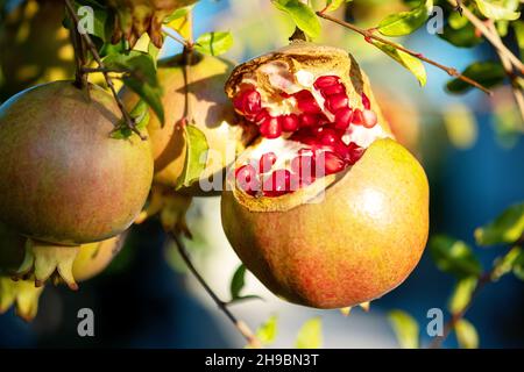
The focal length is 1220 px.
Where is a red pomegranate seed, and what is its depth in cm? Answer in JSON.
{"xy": [247, 179], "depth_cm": 50.9}
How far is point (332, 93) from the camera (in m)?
0.53
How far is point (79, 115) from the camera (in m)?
0.46
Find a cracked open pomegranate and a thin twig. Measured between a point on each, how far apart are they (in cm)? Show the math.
Cracked open pomegranate: at (321, 181), depth ≈ 48.2 cm
Thin twig: at (403, 49), depth ≈ 47.6 cm
Offset across the image ≈ 6.1 cm
Depth offset = 48.2 - 47.6 = 0.6 cm
Distance = sqrt(offset across the image^2 + depth offset^2) = sqrt(6.1^2 + 0.6^2) = 6.1 cm
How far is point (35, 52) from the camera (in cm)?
58.4
